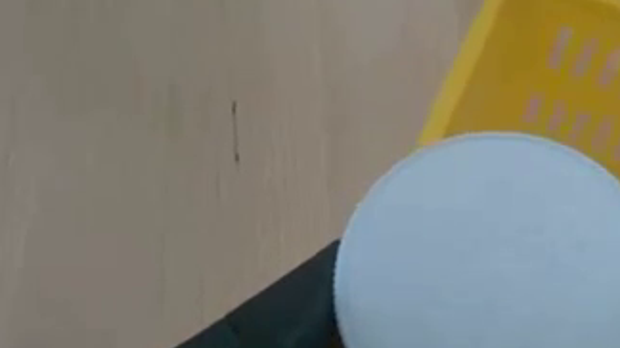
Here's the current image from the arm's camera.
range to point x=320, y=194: 0.180 m
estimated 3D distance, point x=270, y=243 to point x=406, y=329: 0.099 m
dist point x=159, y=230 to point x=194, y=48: 0.061 m
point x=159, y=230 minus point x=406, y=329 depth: 0.101 m
